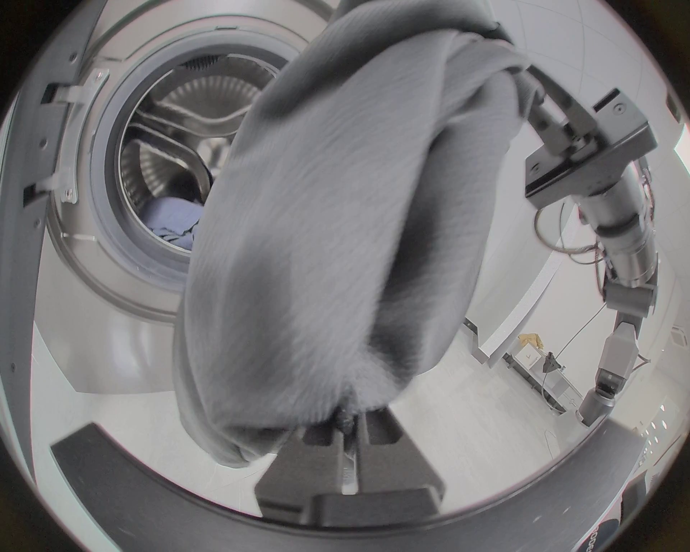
1. Distance of the surface at (481, 300) from the lens in feet? No need to be exact.
7 feet.
2. If I'm looking through this camera, how far away is the surface at (496, 274) in feet? No need to be exact.
6 feet.
3. Judging from the image, how far is the surface at (230, 131) from the surface at (496, 274) in feet? No need to be exact.
9 feet.
4. Quick one: the surface at (431, 381) or the surface at (491, 376), which is farther out from the camera?
The surface at (491, 376).
5. What distance separates the surface at (230, 131) from the camera in feet? No need to be exact.
1 foot.
6. Let me check the distance from the surface at (499, 243) to the surface at (491, 376). Give it in feet. No need to be exact.
5 feet.
